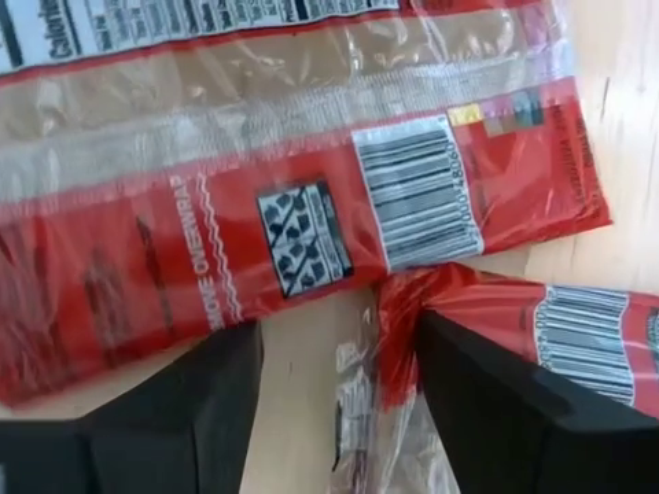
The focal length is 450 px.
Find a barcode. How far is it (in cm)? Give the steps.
Pixel: (420, 192)
Edges: (401, 124), (436, 262)
Size in pixels = sqrt((436 - 401)^2 + (262 - 124)^2) = 142 px
True size: about 3.4 cm
Distance from the camera = focal length * true size / size in pixels = 450 * 3.4 / 142 = 10.8 cm
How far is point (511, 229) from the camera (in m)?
0.112
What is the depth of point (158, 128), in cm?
9.2
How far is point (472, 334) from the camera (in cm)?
8.9
